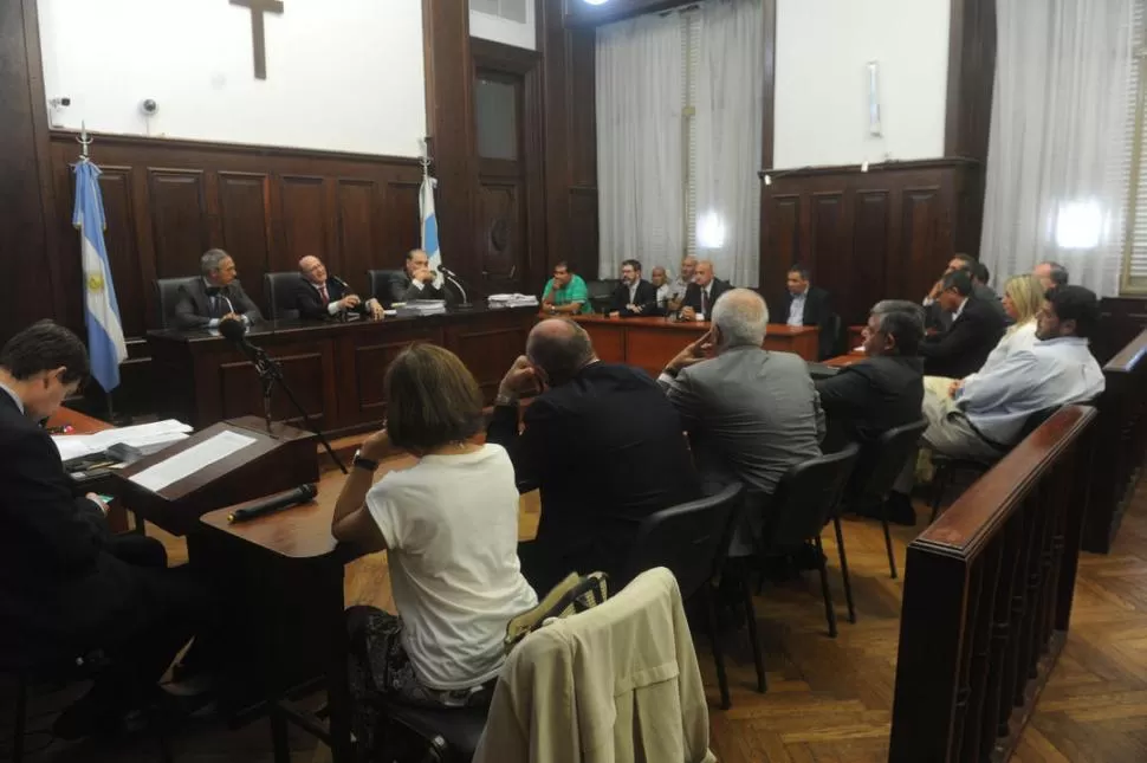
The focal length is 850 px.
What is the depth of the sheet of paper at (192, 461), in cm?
227.9
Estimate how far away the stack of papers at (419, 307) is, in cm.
603.9
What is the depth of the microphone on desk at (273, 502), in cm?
203.1
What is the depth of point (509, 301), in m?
6.46
